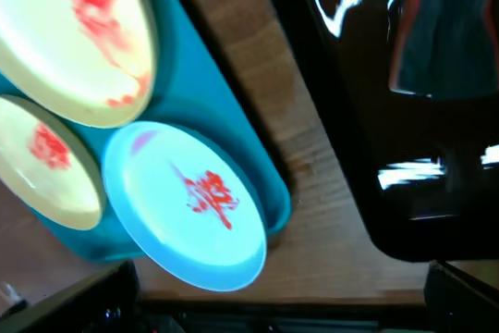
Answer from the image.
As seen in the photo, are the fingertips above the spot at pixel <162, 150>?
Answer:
No.
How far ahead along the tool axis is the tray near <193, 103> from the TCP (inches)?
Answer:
Around 6.4 in forward.
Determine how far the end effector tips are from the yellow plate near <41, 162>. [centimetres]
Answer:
approx 41.8 cm
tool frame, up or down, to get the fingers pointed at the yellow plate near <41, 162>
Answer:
You'd move down.
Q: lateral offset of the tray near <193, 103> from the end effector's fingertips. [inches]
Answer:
About 2.7 in to the left, I think.
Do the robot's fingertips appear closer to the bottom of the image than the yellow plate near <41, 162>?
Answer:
Yes.
